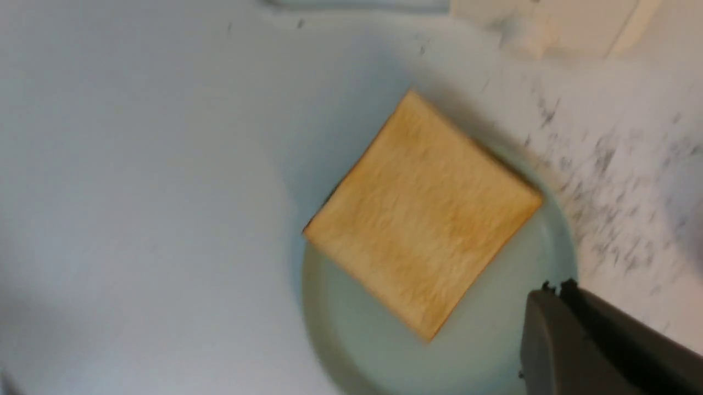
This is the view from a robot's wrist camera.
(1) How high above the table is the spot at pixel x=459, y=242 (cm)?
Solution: 4 centimeters
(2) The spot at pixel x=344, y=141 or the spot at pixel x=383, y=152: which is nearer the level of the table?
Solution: The spot at pixel x=344, y=141
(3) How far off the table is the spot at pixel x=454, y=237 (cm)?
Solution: 4 centimeters
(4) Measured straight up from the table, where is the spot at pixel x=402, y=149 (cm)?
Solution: 4 centimeters
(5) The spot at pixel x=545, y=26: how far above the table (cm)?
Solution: 6 centimeters
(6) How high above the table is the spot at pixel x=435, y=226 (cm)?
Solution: 4 centimeters
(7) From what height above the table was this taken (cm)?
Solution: 36 centimeters
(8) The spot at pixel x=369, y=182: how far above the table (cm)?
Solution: 5 centimeters
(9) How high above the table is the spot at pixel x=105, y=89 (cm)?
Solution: 0 centimeters
